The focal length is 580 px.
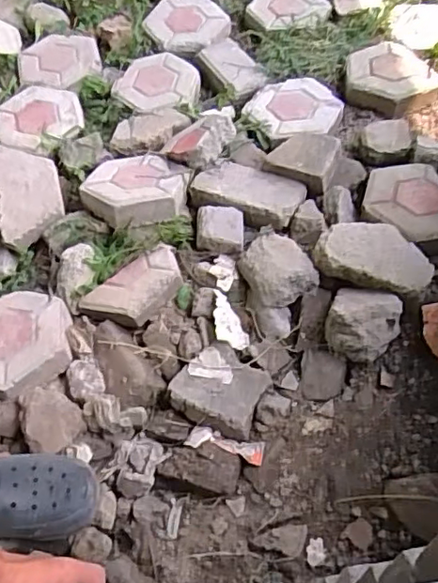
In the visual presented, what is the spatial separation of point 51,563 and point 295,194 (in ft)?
2.644

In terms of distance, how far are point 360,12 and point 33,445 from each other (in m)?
1.257

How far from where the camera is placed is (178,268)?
1040 mm

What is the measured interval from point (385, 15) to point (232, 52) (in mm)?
387

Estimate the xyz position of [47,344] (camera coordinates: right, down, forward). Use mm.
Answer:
(-282, 86, 947)

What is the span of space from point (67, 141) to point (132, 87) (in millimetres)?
207

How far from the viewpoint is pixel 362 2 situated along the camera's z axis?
1490 millimetres

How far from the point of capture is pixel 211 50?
4.548 ft

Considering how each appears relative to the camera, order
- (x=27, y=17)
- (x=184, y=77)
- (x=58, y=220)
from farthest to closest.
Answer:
1. (x=27, y=17)
2. (x=184, y=77)
3. (x=58, y=220)

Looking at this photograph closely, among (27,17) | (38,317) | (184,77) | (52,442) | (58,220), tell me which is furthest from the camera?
(27,17)

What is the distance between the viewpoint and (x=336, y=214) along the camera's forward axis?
107.9cm

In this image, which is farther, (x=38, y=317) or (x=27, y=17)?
(x=27, y=17)

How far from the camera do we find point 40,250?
1.100m

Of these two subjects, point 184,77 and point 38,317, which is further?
point 184,77

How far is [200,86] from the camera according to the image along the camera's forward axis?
1322 millimetres

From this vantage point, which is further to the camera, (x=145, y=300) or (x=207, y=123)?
(x=207, y=123)

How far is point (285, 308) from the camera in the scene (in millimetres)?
1010

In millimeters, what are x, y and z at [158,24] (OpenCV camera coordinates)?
(-155, -682, 1465)

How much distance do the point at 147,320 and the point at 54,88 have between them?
2.122 ft

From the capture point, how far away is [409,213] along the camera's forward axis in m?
1.042

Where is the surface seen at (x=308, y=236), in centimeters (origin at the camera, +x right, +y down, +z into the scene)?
(16.6, -10.2, 107.0)

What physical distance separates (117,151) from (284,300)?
1.692ft

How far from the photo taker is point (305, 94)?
1.240 m
